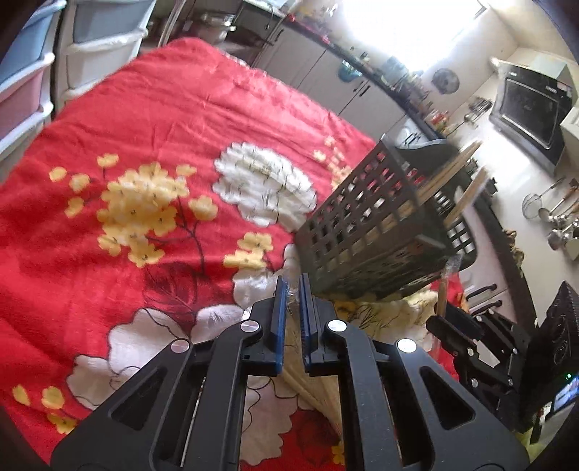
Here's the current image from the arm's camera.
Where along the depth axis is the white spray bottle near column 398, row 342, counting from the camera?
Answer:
I don't see any white spray bottle in this image.
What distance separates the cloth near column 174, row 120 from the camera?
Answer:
The estimated depth of the cloth near column 174, row 120 from the camera is 8 in.
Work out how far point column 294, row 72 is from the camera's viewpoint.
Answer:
Point column 294, row 72 appears at a camera distance of 58 in.
